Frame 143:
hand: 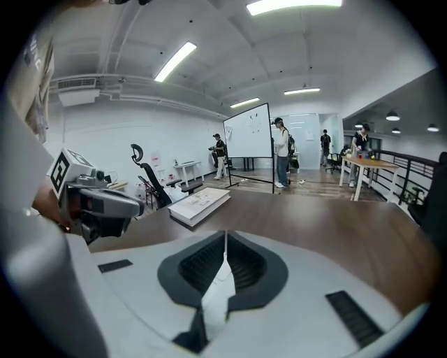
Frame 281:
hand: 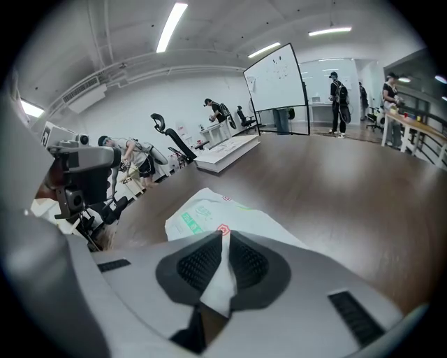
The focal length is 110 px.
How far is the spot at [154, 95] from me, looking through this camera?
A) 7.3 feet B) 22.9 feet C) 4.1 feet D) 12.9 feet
A
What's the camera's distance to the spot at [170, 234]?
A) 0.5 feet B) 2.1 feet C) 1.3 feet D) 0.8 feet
A
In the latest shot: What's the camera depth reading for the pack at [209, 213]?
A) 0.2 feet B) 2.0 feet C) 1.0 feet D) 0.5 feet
D
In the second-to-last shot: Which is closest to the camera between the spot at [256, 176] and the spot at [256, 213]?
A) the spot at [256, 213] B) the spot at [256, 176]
A
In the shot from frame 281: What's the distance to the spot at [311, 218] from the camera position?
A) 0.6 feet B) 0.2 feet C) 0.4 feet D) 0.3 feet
C
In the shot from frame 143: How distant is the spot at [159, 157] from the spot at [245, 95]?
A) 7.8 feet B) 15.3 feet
B
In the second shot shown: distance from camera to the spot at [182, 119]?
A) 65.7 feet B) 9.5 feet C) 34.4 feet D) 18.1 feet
B
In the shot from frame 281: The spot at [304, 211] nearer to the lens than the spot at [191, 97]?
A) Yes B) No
A
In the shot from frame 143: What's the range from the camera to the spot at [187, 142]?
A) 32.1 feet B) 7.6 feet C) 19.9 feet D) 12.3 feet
D
